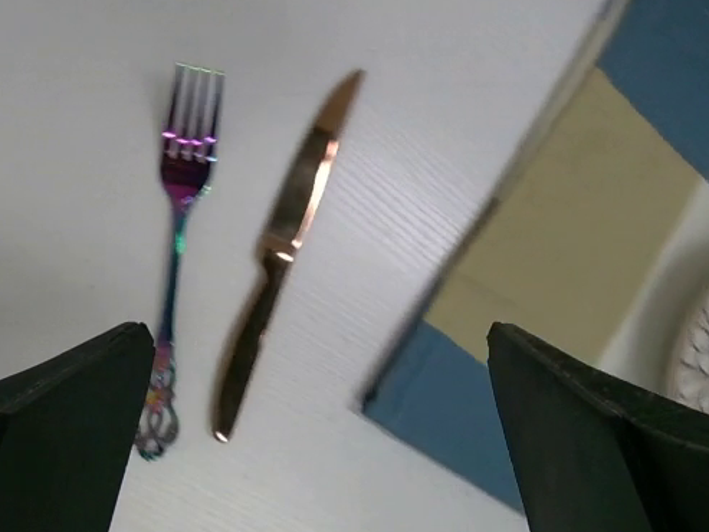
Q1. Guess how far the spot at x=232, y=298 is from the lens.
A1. 11.9 inches.

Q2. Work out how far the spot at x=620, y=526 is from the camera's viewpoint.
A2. 3.2 inches.

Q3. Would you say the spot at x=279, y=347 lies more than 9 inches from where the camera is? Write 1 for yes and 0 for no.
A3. 1

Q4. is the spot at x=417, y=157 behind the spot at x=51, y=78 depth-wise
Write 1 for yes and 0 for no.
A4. 1

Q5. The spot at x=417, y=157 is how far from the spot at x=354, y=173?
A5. 1.6 inches.

